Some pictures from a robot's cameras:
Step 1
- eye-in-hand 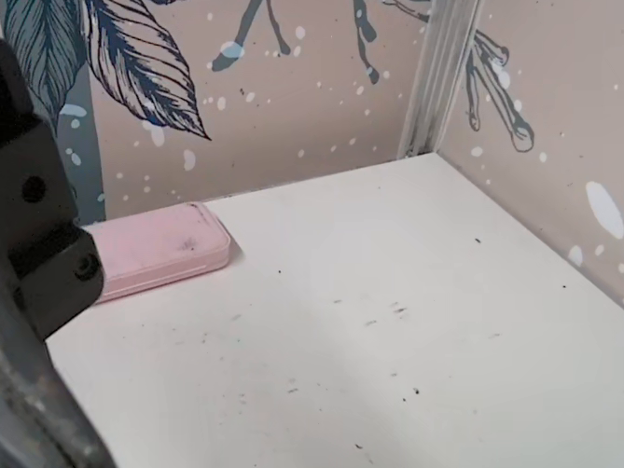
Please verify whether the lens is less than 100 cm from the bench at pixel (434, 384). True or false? True
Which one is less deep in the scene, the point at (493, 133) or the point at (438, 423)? The point at (438, 423)
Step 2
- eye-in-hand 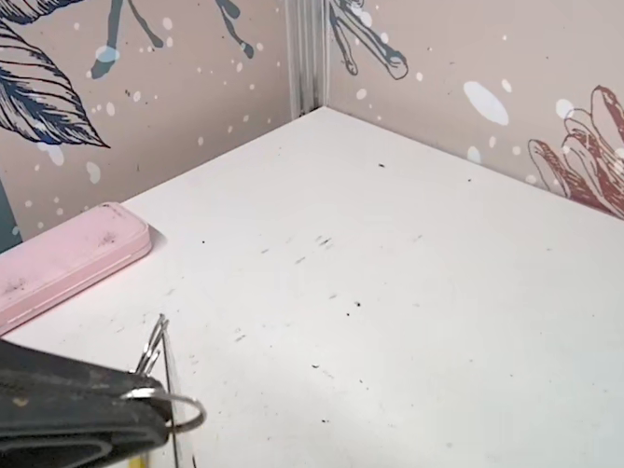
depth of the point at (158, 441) 13.4 cm
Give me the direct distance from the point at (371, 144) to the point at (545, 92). 19.7 cm
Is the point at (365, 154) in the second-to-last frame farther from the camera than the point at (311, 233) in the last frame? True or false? True
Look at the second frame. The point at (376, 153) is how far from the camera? 79.5 cm
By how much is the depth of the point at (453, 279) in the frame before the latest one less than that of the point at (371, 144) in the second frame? 12.6 cm
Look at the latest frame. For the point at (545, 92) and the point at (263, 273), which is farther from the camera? The point at (545, 92)
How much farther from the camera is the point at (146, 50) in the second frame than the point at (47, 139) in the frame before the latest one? 62.5 cm
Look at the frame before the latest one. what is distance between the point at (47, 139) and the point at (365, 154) 80.0 cm
